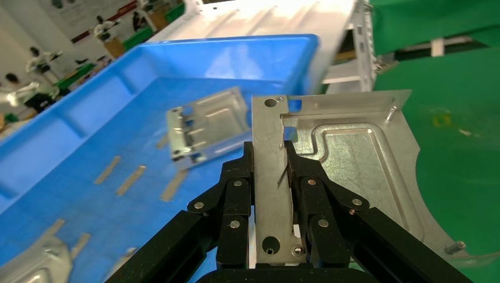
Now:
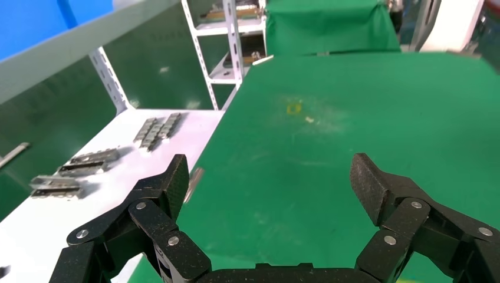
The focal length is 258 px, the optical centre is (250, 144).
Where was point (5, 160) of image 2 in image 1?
hidden
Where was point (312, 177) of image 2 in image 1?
[488, 197]
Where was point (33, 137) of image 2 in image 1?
hidden
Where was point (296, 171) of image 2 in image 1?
[465, 190]
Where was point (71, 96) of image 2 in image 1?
hidden
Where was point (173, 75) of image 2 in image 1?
hidden
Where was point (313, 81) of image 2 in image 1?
[457, 85]
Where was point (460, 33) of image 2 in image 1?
out of view
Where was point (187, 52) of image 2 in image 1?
hidden
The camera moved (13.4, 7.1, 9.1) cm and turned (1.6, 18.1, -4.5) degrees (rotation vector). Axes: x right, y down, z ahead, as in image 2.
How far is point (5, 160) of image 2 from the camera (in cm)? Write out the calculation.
Match in image 1: hidden, so can't triangulate
Depth by eye ~ 181.4 cm
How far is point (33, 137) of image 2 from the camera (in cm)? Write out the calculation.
Match in image 1: hidden, so can't triangulate
Depth by eye ~ 201.2 cm
